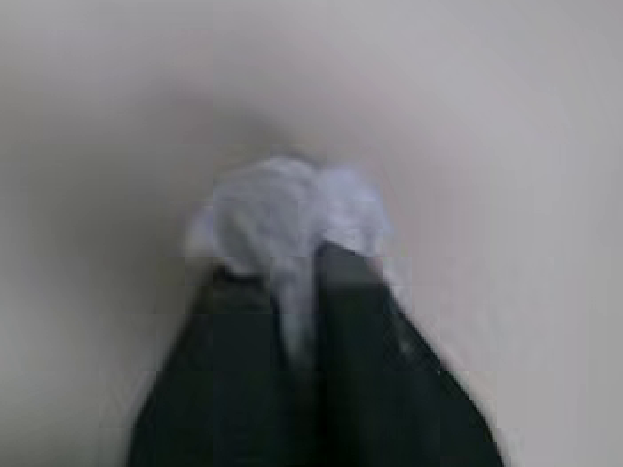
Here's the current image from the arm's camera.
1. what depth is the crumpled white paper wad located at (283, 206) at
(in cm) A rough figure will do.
9 centimetres
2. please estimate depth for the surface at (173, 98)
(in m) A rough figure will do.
0.12 metres
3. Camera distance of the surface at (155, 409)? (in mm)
63 millimetres
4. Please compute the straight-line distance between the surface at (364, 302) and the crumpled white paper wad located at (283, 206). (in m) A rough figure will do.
0.02 metres
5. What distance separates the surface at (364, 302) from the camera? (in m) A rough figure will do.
0.07 metres
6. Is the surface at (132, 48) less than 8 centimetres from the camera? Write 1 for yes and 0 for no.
0
